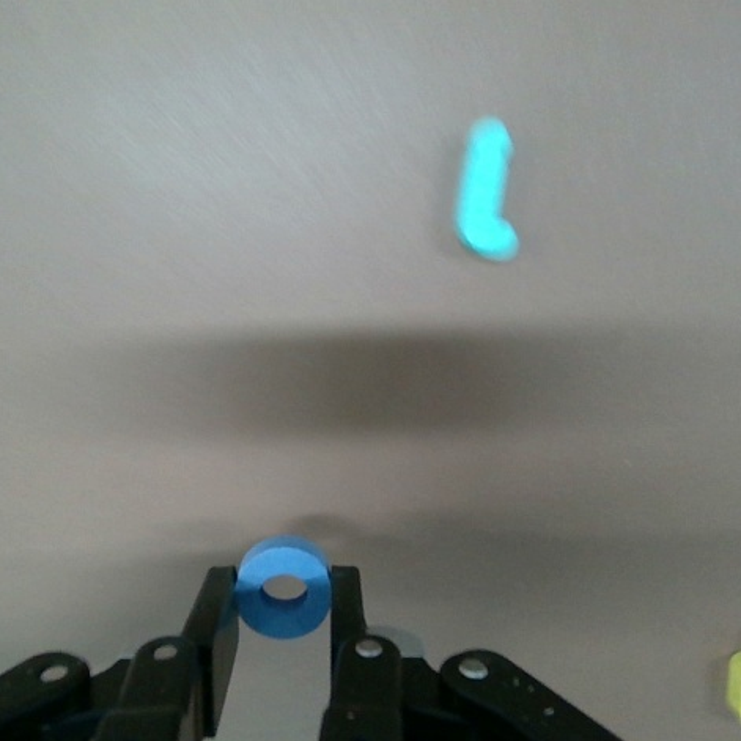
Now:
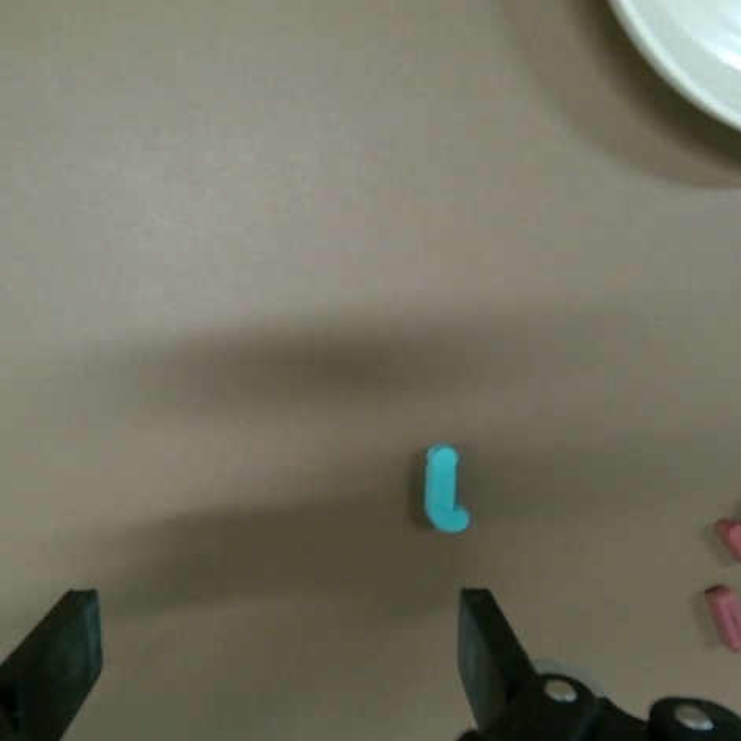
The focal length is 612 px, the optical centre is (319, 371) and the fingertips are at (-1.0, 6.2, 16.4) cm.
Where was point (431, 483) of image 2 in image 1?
[472, 178]
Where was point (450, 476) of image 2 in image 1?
[495, 169]
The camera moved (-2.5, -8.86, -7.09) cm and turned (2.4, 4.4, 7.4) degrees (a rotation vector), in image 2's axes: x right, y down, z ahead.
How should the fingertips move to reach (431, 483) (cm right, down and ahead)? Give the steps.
Same point in image 1: (472, 178)
Lens distortion: small
With the camera's turn undone = (472, 178) rotated by (-2.4, -4.4, -7.4) degrees = (398, 194)
Shift in y = 194 - 483 = -289 px
Pixels from centre = 194 - 371 = -177 px
Depth = (focal length * move down - pixels from centre * move ahead) / shift = (612 * (-8.86) - (-177) * (-7.09)) / (-289) = (-5422.32 - 1254.93) / (-289) = -6677.25 / (-289) = 23.1 cm
Right of the camera = (x - centre x) * depth / focal length = (431 - 319) * 23.1 / 612 = 4.2 cm
Down from the camera = (y - centre y) * depth / focal length = (483 - 371) * 23.1 / 612 = 4.2 cm
From the fingertips = (right, down, depth) - fingertips = (4.2, 4.2, 23.1) - (-1.0, 6.2, 16.4) = (5.2, -2.0, 6.7) cm
Between the fingers? no
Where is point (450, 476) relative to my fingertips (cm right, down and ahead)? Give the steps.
Same point in image 1: (495, 169)
Lens distortion: small
With the camera's turn undone = (495, 169) rotated by (-2.4, -4.4, -7.4) degrees = (418, 183)
Shift in y = 183 - 476 = -293 px
Pixels from centre = 183 - 371 = -188 px
Depth = (focal length * move down - pixels from centre * move ahead) / shift = (612 * (-8.86) - (-188) * (-7.09)) / (-293) = (-5422.32 - 1332.92) / (-293) = -6755.24 / (-293) = 23.1 cm
Right of the camera = (x - centre x) * depth / focal length = (450 - 319) * 23.1 / 612 = 4.9 cm
Down from the camera = (y - centre y) * depth / focal length = (476 - 371) * 23.1 / 612 = 4.0 cm
From the fingertips = (right, down, depth) - fingertips = (4.9, 4.0, 23.1) - (-1.0, 6.2, 16.4) = (5.9, -2.2, 6.7) cm
Between the fingers? no
